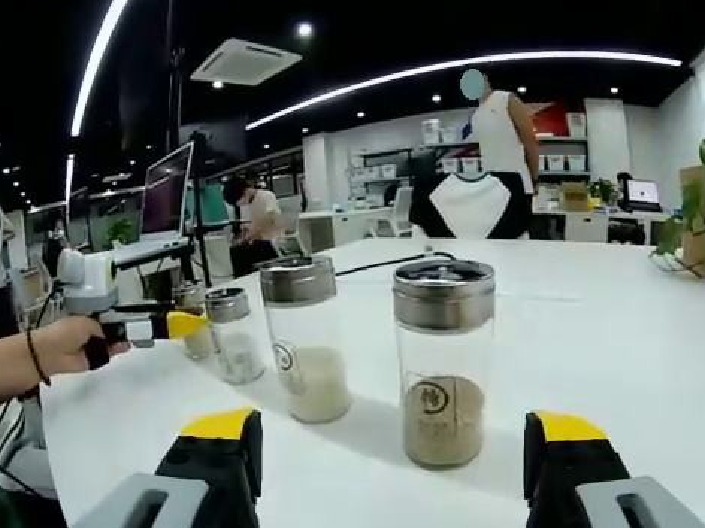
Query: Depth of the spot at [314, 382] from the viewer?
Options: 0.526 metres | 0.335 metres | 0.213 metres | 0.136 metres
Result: 0.213 metres
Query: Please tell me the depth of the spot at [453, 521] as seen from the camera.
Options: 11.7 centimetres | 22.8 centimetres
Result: 11.7 centimetres
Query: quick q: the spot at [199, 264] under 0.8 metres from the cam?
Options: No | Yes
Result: No
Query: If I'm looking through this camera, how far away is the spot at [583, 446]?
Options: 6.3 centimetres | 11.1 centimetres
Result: 6.3 centimetres
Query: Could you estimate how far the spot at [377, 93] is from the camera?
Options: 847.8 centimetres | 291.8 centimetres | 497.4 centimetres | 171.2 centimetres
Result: 497.4 centimetres
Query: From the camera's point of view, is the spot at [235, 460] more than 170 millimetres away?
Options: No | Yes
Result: No
